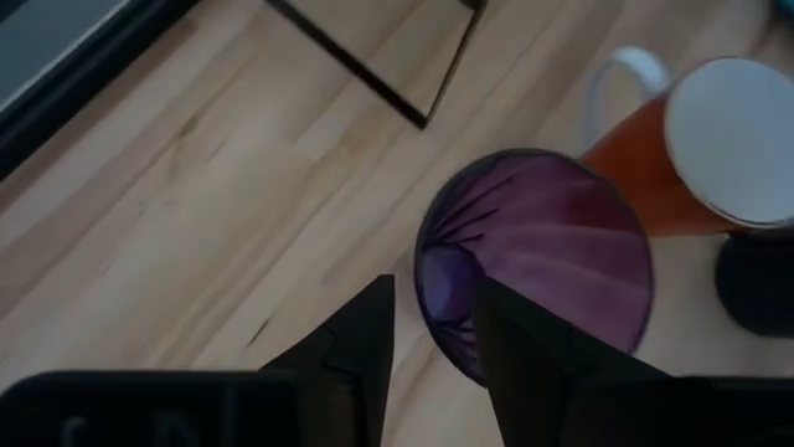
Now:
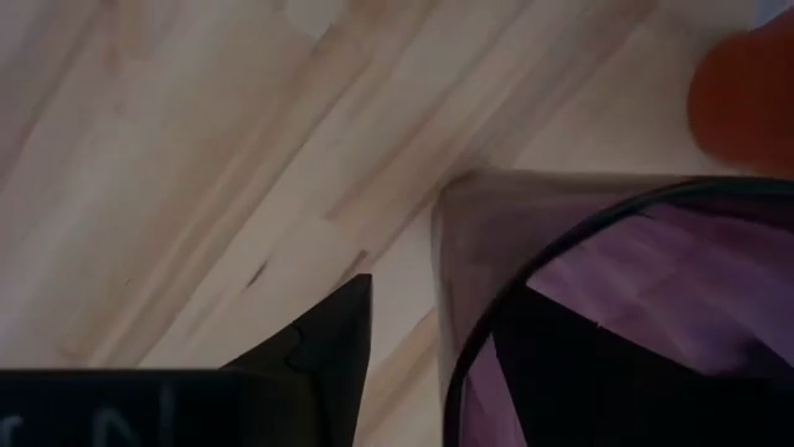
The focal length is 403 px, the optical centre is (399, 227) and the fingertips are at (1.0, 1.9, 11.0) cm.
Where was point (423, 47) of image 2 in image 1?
[387, 167]
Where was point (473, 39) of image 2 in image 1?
[420, 162]
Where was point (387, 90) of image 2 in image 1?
[363, 193]
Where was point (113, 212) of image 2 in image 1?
[152, 277]
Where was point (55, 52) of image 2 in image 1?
[134, 167]
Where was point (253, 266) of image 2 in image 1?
[258, 324]
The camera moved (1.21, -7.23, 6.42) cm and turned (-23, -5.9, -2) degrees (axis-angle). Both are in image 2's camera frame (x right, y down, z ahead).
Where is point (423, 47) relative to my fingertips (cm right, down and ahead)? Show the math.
In image 1: (387, 167)
Lens distortion: small
Without the rotation = (387, 167) rotated by (23, 5.9, 2) degrees = (436, -20)
Parallax in y = -20 - 47 = -67 px
Pixels from centre = -20 - 227 = -247 px
Depth = (focal length × move down - pixels from centre × move ahead) / parallax = (403 × (-7.23) - (-247) × 6.42) / (-67) = (-2913.69 - (-1585.74)) / (-67) = -1327.95 / (-67) = 19.8 cm
Right of the camera = (x - centre x) × depth / focal length = (423 - 399) × 19.8 / 403 = 1.2 cm
Down from the camera = (y - centre y) × depth / focal length = (47 - 227) × 19.8 / 403 = -8.8 cm
Offset = (right, down, depth) - fingertips = (1.2, -8.8, 19.8) - (1.0, 1.9, 11.0) = (0.2, -10.7, 8.8) cm
Would closing now pinch that exact spot? no
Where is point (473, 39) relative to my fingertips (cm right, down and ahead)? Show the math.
In image 1: (420, 162)
Lens distortion: small
Without the rotation = (420, 162) rotated by (23, 5.9, 2) degrees = (476, -27)
Parallax in y = -27 - 39 = -66 px
Pixels from centre = -27 - 227 = -254 px
Depth = (focal length × move down - pixels from centre × move ahead) / parallax = (403 × (-7.23) - (-254) × 6.42) / (-66) = (-2913.69 - (-1630.68)) / (-66) = -1283.01 / (-66) = 19.4 cm
Right of the camera = (x - centre x) × depth / focal length = (473 - 399) × 19.4 / 403 = 3.6 cm
Down from the camera = (y - centre y) × depth / focal length = (39 - 227) × 19.4 / 403 = -9.1 cm
Offset = (right, down, depth) - fingertips = (3.6, -9.1, 19.4) - (1.0, 1.9, 11.0) = (2.6, -11.0, 8.4) cm
Would closing now pinch that exact spot? no
